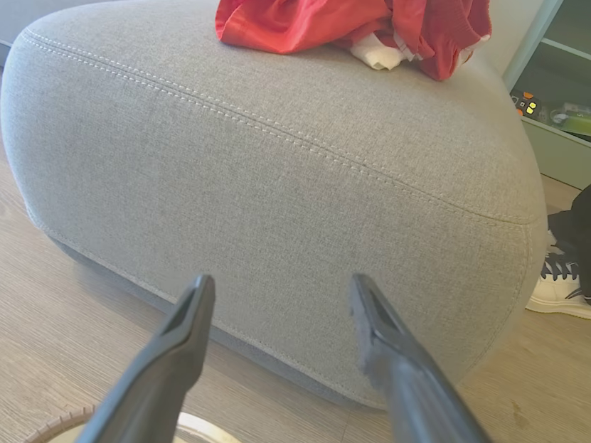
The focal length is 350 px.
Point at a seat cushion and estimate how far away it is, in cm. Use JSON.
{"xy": [270, 171], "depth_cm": 26.6}
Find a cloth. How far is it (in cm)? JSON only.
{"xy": [432, 27], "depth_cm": 33.0}
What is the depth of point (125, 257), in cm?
38.3
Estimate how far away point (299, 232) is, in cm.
27.5
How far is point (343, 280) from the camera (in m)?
0.28
